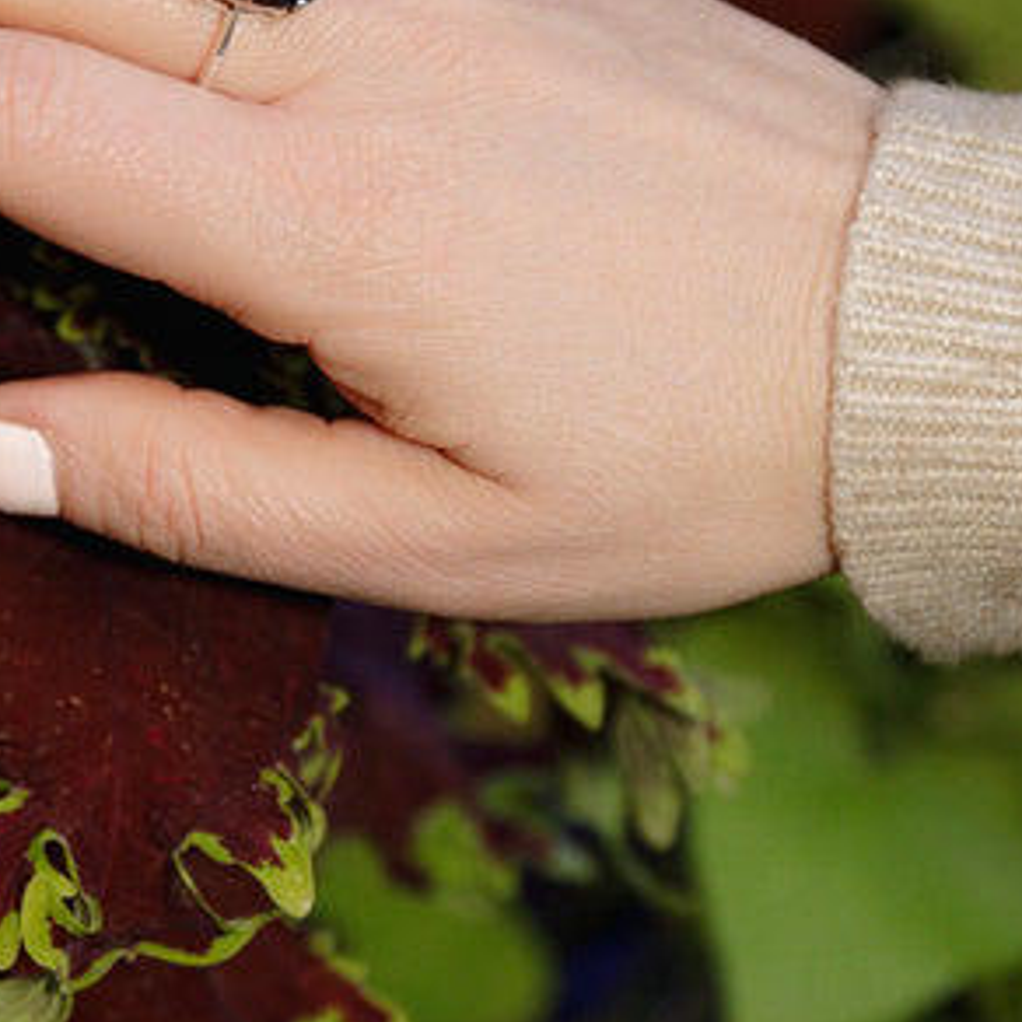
Question: In this picture, how far from the camera is the beige knit sweater cuff seen at [964, 372]? Reply in plain English.
Answer: The beige knit sweater cuff seen at [964, 372] sits about 47.5 cm away.

